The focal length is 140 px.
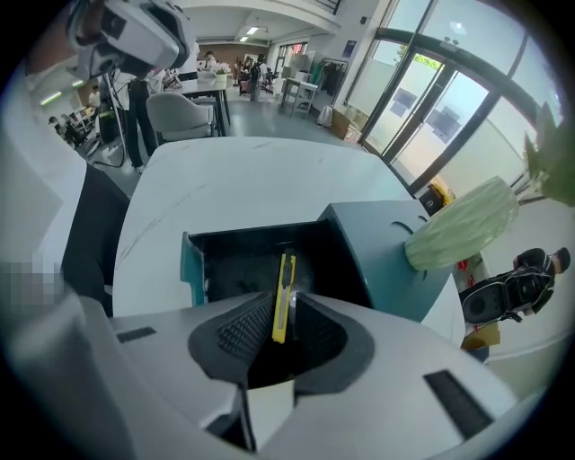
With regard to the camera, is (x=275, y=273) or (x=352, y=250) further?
(x=275, y=273)

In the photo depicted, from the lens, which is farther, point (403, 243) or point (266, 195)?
point (266, 195)

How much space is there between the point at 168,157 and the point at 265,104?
3875mm

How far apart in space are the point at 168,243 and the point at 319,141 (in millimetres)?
2599

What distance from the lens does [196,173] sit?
0.201 m

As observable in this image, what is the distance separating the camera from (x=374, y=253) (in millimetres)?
116

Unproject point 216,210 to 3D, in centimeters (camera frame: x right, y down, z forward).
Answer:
(-9.6, -2.1, 17.7)

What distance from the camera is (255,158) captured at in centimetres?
25.2

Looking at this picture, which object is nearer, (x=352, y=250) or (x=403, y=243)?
(x=352, y=250)

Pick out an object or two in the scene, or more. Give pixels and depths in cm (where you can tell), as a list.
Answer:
- slim yellow utility knife [284, 296]
- teal box [192, 263]: 10.7 cm

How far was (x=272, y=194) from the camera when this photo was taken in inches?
8.43

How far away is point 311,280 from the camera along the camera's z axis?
0.144 metres

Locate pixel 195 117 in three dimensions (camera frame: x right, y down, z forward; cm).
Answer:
(-58.4, -70.0, 63.5)

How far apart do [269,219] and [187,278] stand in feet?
0.407

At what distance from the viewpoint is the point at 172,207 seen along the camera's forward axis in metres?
0.162

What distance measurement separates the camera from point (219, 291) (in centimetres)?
12.3

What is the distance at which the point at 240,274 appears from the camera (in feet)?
0.445

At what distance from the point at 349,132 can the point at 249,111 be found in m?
2.124
